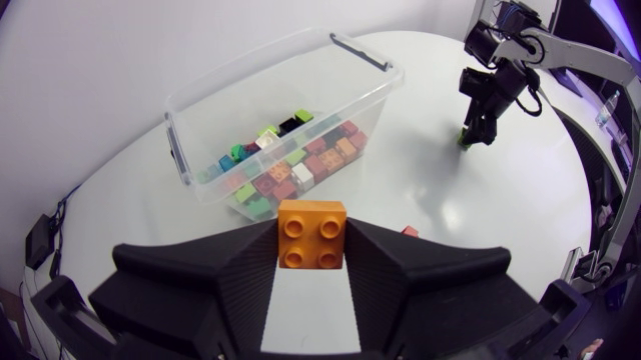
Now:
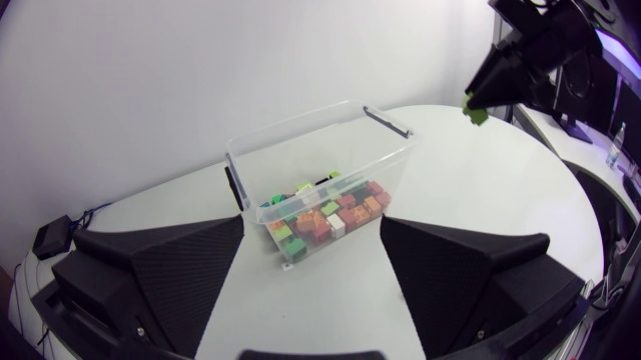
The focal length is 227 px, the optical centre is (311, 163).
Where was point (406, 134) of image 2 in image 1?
[384, 67]
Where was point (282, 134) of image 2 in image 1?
[232, 75]
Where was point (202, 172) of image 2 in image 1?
[159, 129]
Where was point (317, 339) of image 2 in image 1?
[296, 309]
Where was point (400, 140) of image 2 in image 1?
[377, 73]
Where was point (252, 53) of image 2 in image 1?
out of view
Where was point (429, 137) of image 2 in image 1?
[409, 66]
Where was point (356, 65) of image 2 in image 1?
out of view
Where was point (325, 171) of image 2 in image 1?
[289, 109]
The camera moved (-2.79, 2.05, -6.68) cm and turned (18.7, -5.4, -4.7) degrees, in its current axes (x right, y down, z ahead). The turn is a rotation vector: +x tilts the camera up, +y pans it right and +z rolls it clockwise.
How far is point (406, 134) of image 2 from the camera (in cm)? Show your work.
Same point in image 1: (384, 67)
Lens distortion: too large to triangulate
Estimated depth ≈ 35.6 cm
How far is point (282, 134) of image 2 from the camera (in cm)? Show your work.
Same point in image 1: (232, 75)
Lens distortion: too large to triangulate
Estimated depth ≈ 40.7 cm
